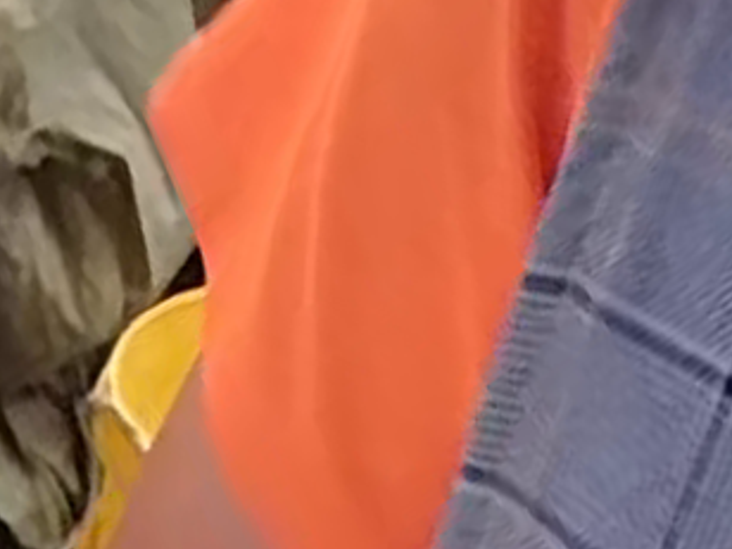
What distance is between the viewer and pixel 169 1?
153.2 centimetres

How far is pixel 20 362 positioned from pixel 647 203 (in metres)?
1.316

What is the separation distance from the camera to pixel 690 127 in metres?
0.215

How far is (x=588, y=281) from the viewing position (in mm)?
220

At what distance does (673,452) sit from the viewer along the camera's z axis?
0.215m

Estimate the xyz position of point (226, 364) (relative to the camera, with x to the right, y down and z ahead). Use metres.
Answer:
(-0.025, 0.016, 0.321)

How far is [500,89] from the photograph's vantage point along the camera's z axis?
0.249 meters

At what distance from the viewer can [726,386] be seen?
8.35 inches

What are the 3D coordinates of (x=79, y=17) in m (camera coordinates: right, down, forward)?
(-0.231, -0.207, 1.432)

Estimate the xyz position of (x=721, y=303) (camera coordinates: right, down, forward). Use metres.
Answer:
(0.041, 0.003, 0.212)

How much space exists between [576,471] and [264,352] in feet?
0.322

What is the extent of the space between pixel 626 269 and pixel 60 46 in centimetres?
125.1

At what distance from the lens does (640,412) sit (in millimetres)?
218

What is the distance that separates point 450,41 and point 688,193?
0.054 m

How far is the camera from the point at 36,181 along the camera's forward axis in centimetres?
143.7

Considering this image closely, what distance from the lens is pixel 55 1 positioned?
140.5cm

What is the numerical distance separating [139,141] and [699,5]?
1.293 metres
